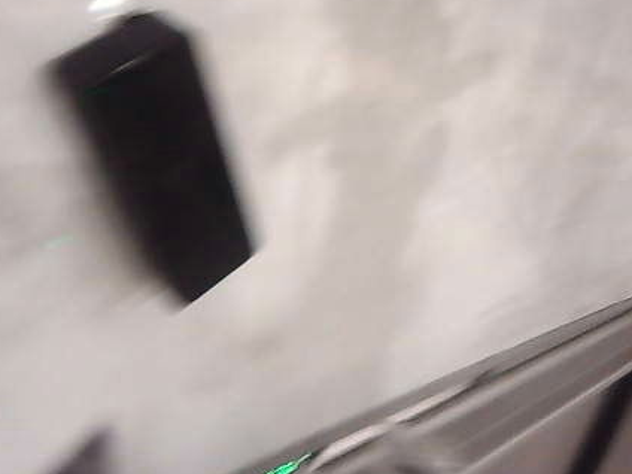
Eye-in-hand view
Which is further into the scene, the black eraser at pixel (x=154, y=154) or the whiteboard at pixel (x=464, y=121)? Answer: The farther one is the whiteboard.
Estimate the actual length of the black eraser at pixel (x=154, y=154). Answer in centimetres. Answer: It comes to about 12.0 centimetres.
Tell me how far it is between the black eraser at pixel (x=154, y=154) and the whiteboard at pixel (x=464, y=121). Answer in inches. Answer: 9.8 inches
